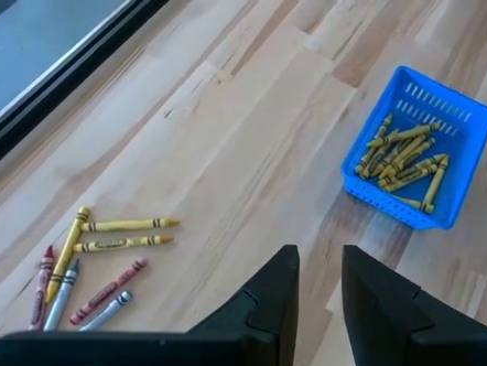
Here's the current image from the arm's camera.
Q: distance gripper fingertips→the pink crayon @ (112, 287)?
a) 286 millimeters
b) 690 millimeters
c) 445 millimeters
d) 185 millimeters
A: a)
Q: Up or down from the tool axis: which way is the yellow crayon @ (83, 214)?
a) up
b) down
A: b)
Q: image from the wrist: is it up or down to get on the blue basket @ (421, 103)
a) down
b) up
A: b)
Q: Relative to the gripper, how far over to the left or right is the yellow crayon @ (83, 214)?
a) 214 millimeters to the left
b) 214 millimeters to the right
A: a)
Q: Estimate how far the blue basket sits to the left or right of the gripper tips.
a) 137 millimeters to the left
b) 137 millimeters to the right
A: b)
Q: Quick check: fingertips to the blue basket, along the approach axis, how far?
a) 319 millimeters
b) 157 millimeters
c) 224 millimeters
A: a)
